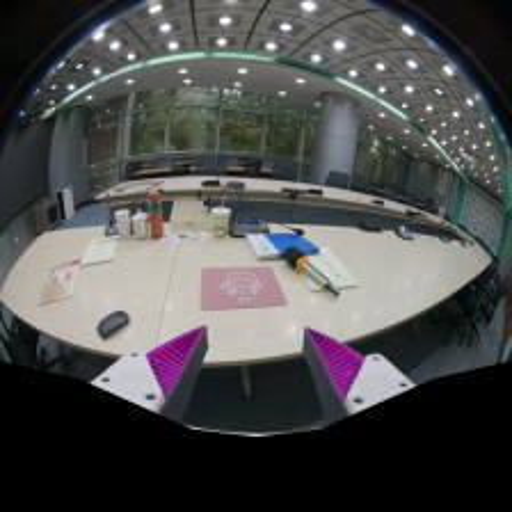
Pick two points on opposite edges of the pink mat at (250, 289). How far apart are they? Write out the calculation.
Actual span: about 25.2 cm
Opposite edges: (202, 289), (280, 289)
Span in the image = 280 - 202 = 78 px
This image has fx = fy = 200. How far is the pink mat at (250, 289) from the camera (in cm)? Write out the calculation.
Depth = focal length * actual span / span in the image = 200 * 25.2 / 78 = 64.6 cm
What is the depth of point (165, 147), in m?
4.453
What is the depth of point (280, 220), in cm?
383.8
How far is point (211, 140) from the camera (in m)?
4.780
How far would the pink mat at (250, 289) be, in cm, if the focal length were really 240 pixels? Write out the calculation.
Depth = focal length * actual span / span in the image = 240 * 25.2 / 78 = 77.5 cm
